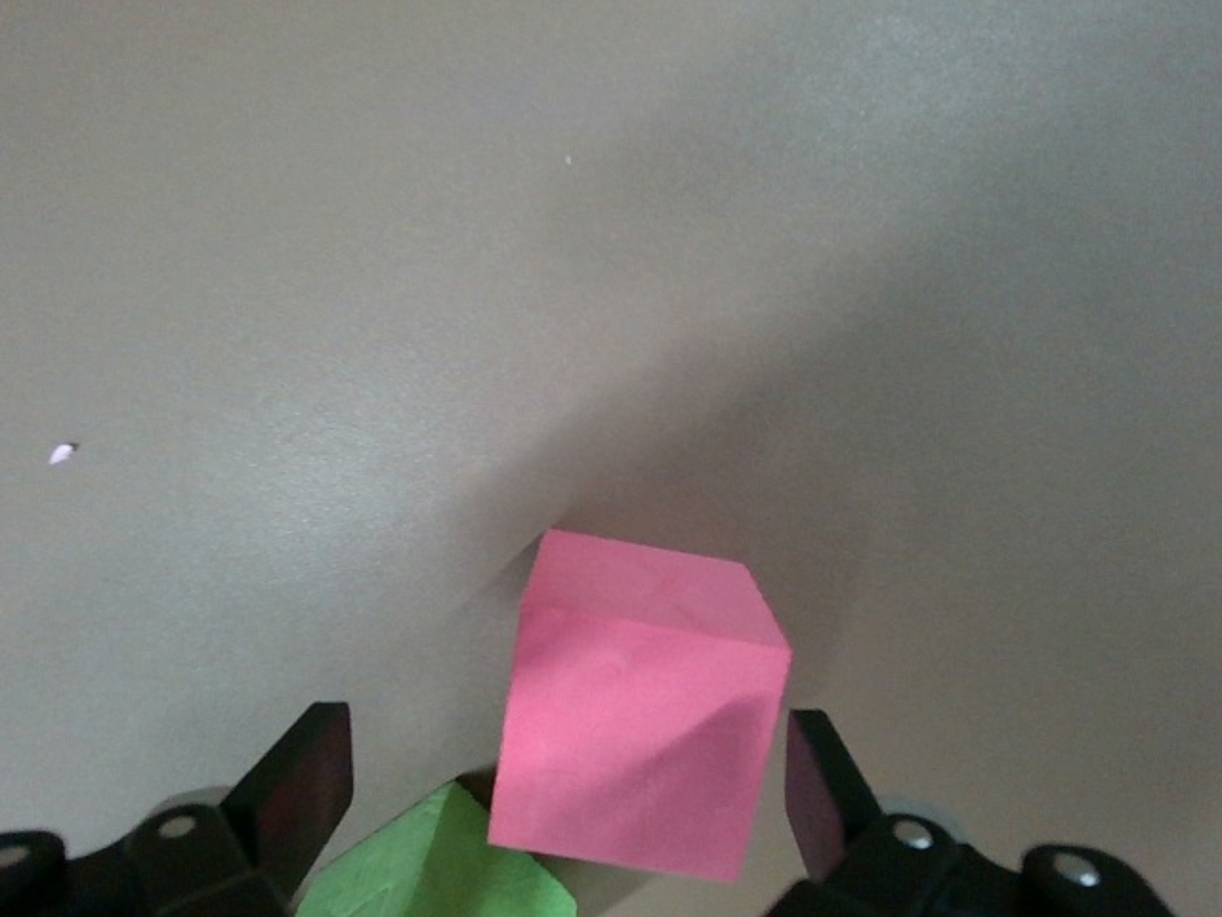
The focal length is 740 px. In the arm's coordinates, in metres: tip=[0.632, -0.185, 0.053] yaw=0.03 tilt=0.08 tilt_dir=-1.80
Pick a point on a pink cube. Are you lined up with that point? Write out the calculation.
Pink cube: pixel (638, 713)
Going straight down, the gripper lands at: (571, 744)
Error right in the picture ≈ 0.015 m
Error up in the picture ≈ 0.008 m
Picture right, in the arm's axes = (cos(yaw), sin(yaw)) = (cos(0.03), sin(0.03)) = (1.000, 0.030)
Picture up, in the arm's axes = (-sin(yaw), cos(yaw)) = (-0.030, 1.000)
Move = error right × picture right + error up × picture up = 0.015 × (1.000, 0.030) + 0.008 × (-0.030, 1.000) = (0.015, 0.008) m
Goal = tip + move = (0.632, -0.185) + (0.015, 0.008) = (0.647, -0.177) m
Length of the move = √(0.015² + 0.008²) = 0.017 m
Lined up (within 0.02 m)? 0.017 < 0.02, so yes
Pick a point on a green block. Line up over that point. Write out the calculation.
Green block: pixel (428, 870)
Going straight down, the gripper lands at: (571, 744)
Error right in the picture ≈ -0.043 m
Error up in the picture ≈ -0.050 m
Picture right, in the arm's axes = (cos(yaw), sin(yaw)) = (cos(0.03), sin(0.03)) = (1.000, 0.030)
Picture up, in the arm's axes = (-sin(yaw), cos(yaw)) = (-0.030, 1.000)
Move = error right × picture right + error up × picture up = -0.043 × (1.000, 0.030) + (-0.050) × (-0.030, 1.000) = (-0.041, -0.051) m
Goal = tip + move = (0.632, -0.185) + (-0.041, -0.051) = (0.591, -0.236) m
Length of the move = √((-0.041)² + (-0.051)²) = 0.065 m
Lined up before moving (within 0.02 m)? 0.065 ≥ 0.02, so no
